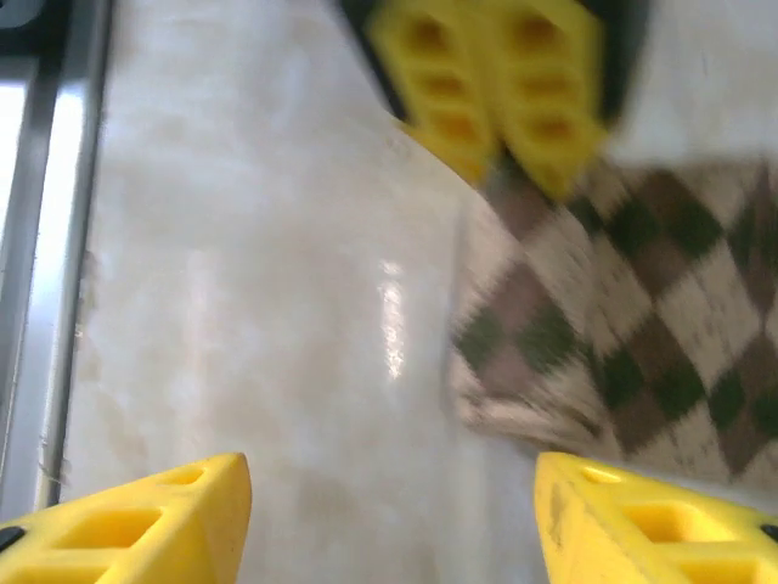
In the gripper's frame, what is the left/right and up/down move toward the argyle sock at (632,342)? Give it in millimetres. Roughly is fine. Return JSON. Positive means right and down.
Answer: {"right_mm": 63, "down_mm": -8}
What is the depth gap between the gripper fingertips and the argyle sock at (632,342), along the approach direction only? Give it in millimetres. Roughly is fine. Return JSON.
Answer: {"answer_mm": 37}
